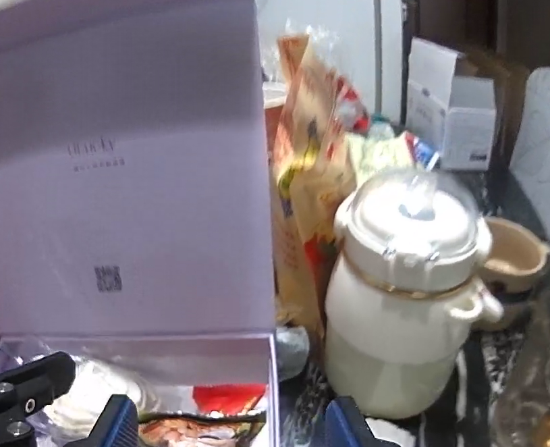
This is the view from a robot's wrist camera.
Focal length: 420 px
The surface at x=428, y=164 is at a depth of 23.8 in.
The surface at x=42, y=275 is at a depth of 10.3 in.
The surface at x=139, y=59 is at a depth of 9.4 in.
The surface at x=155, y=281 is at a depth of 10.4 in.
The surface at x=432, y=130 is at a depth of 25.9 in.
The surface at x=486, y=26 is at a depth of 118.8 in.
